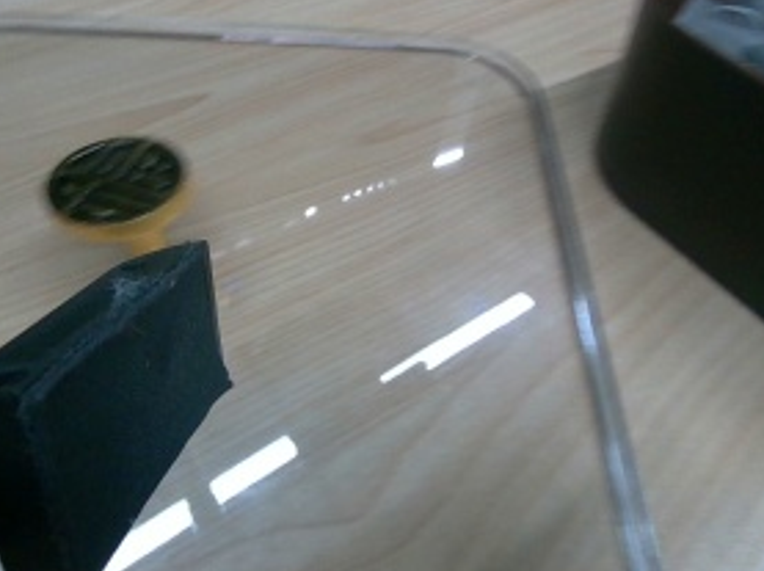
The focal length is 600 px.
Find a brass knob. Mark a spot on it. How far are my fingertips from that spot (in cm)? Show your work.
Where the fingertips would meet: pixel (503, 288), depth ≈ 11.4 cm
Brass knob: pixel (117, 186), depth ≈ 14.6 cm
Ahead = object depth - fingertip depth = 14.6 - 11.4 = 3.2 cm
Right of the fingertips ≈ -9.2 cm
Down from the fingertips ≈ -2.3 cm
Straight-line distance = √(ahead² + right² + down²) = √(3.2² + (-9.2)² + (-2.3)²) = 10.0 cm
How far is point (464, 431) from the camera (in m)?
0.148
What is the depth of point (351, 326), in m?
0.164
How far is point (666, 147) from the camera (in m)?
0.181
